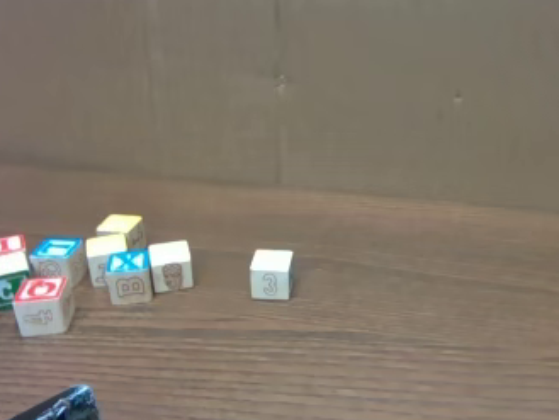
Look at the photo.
### From the tips of the fingers, how far forward along the approach axis is the pale whitish block seen at (272, 261)?
31.0 centimeters

### Sideways distance, fingertips to the pale whitish block seen at (272, 261)?
left: 7.4 centimeters

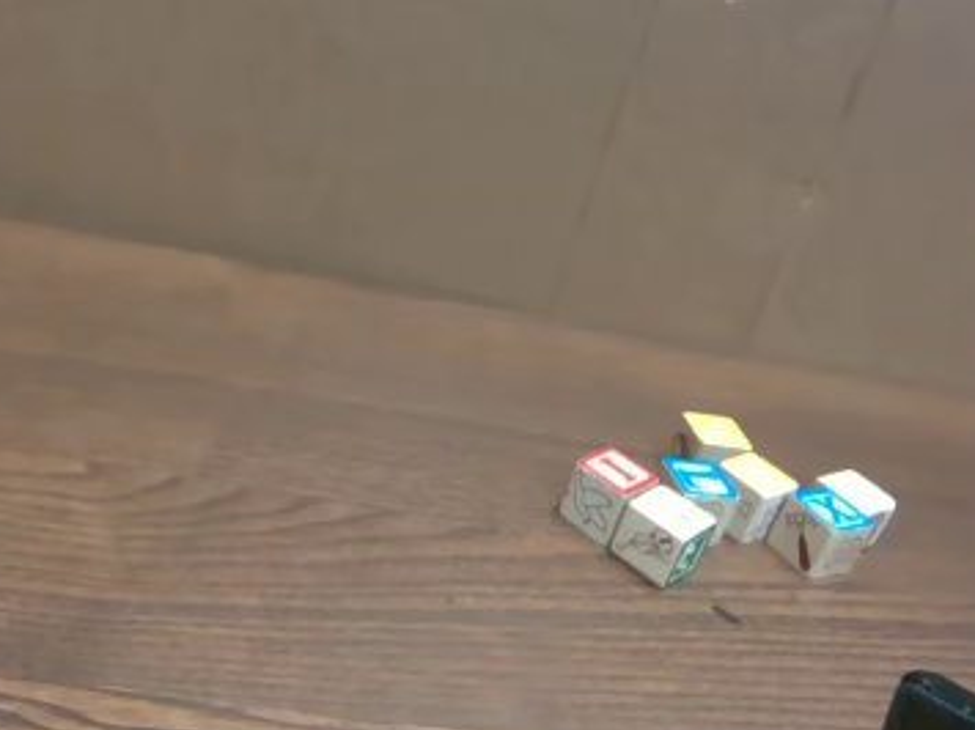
### From the tips of the fingers, how far forward along the approach axis is the pale whitish block seen at (666, 531)?
25.2 centimeters

### Sideways distance, fingertips to the pale whitish block seen at (666, 531)?
right: 11.5 centimeters

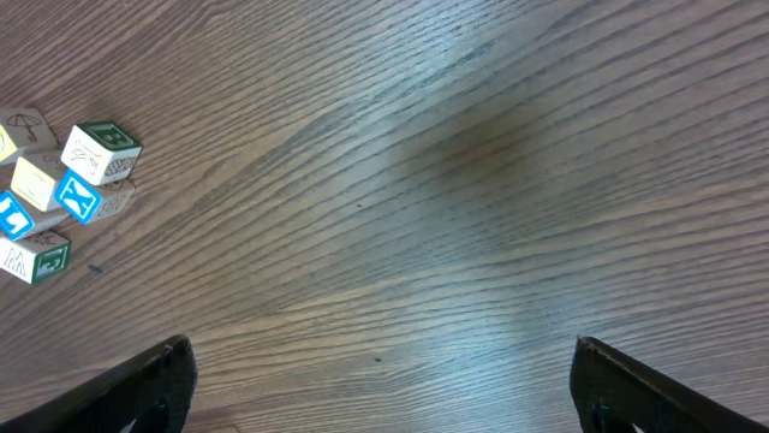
### From the tips of the fingers, how far forward along the approach axis is the pale cube seen at (102, 150)?
17.4 centimeters

### Sideways distance, fingertips to the pale whitish block seen at (39, 173)?
left: 23.8 centimeters

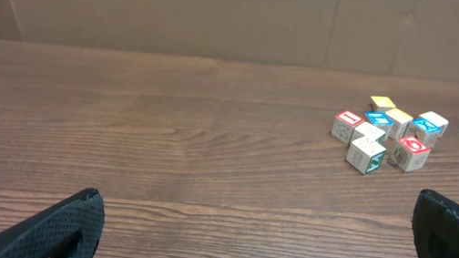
### From the tips of the fingers, how far forward along the approach axis is the pale cube seen at (410, 153)?
22.5 centimeters

### Sideways distance, fingertips to the pale whitish block seen at (365, 155)?
right: 13.1 centimeters

